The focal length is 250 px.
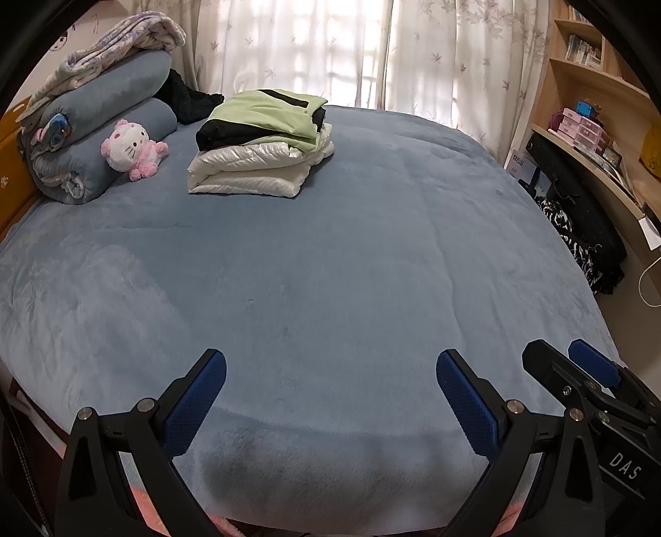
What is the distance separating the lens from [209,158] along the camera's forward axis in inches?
17.48

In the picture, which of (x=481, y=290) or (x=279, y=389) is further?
(x=481, y=290)

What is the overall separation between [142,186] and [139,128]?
0.190 m

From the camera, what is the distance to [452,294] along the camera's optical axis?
1.309ft

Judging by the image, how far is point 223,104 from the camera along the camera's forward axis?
0.482 meters

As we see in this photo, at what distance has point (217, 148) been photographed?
0.446 meters

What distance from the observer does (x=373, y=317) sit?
0.364 metres

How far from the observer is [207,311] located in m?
0.348

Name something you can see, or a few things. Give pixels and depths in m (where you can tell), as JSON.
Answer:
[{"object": "dark bag", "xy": [578, 215]}, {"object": "blue bed", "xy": [331, 269], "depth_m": 0.416}]

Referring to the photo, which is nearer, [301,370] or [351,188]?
[301,370]

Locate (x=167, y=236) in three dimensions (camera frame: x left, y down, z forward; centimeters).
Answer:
(33.5, -8.9, 44.7)

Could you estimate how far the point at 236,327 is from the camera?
0.337 meters

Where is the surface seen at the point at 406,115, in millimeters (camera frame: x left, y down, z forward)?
(-396, -843, 1061)

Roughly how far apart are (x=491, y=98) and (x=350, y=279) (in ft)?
4.353

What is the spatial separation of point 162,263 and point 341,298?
0.337 metres

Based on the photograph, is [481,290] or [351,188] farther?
[351,188]

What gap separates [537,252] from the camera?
505 millimetres

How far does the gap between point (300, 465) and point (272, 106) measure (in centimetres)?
67.4
